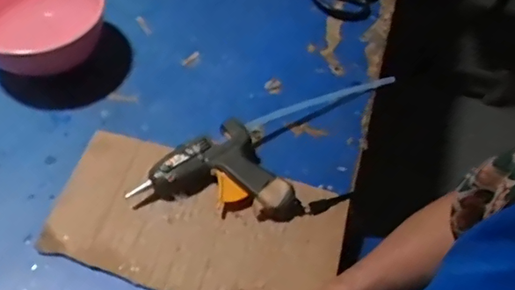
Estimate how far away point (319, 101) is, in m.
0.596
